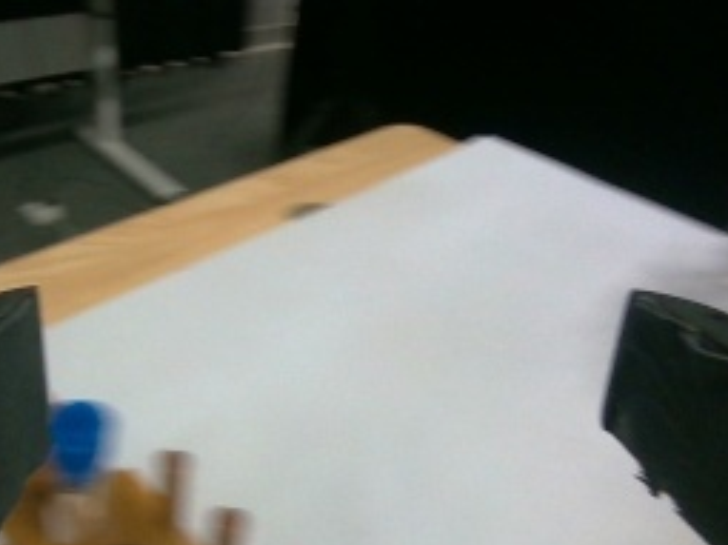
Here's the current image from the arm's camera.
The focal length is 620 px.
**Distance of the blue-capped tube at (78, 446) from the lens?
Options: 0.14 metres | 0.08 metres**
0.14 metres

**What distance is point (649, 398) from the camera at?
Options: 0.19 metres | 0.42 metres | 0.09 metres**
0.09 metres

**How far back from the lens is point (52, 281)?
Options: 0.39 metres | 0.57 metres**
0.39 metres

